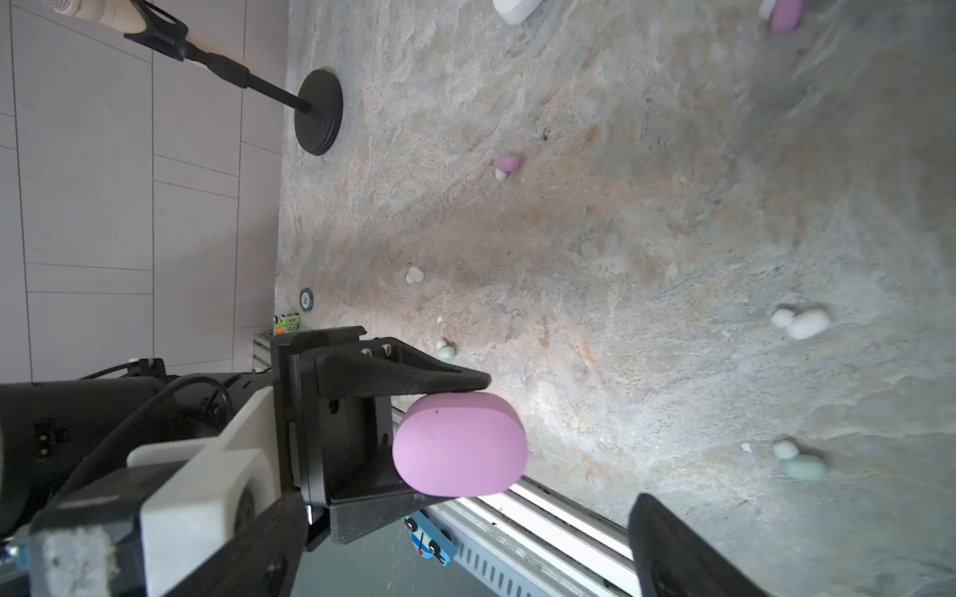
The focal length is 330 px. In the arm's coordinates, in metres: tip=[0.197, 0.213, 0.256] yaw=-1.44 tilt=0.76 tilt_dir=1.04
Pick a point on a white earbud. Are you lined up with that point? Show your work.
White earbud: pixel (801, 324)
Where the gripper would land if lowered vertically: (632, 374)
Gap right in the image ≈ 0.103 m
Gap up in the image ≈ 0.046 m
Image right, in the arm's axes = (cos(yaw), sin(yaw)) = (cos(-1.44), sin(-1.44)) = (0.130, -0.991)
Image up, in the arm's axes = (-sin(yaw), cos(yaw)) = (0.991, 0.130)
Move = gap right × image right + gap up × image up = 0.103 × (0.130, -0.991) + 0.046 × (0.991, 0.130) = (0.059, -0.096) m
New position = tip + move = (0.197, 0.213) + (0.059, -0.096) = (0.256, 0.117) m
Distance to move = √(0.059² + (-0.096)²) = 0.113 m
Lined up (within 0.02 m)? 0.113 ≥ 0.02, so no
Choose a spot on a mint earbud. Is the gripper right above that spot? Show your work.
Mint earbud: pixel (802, 468)
Where the gripper would land if lowered vertically: (632, 374)
Gap right in the image ≈ 0.106 m
Gap up in the image ≈ -0.043 m
Image right, in the arm's axes = (cos(yaw), sin(yaw)) = (cos(-1.44), sin(-1.44)) = (0.130, -0.991)
Image up, in the arm's axes = (-sin(yaw), cos(yaw)) = (0.991, 0.130)
Move = gap right × image right + gap up × image up = 0.106 × (0.130, -0.991) + (-0.043) × (0.991, 0.130) = (-0.029, -0.111) m
New position = tip + move = (0.197, 0.213) + (-0.029, -0.111) = (0.168, 0.102) m
Distance to move = √((-0.029)² + (-0.111)²) = 0.115 m
Lined up (within 0.02 m)? 0.115 ≥ 0.02, so no
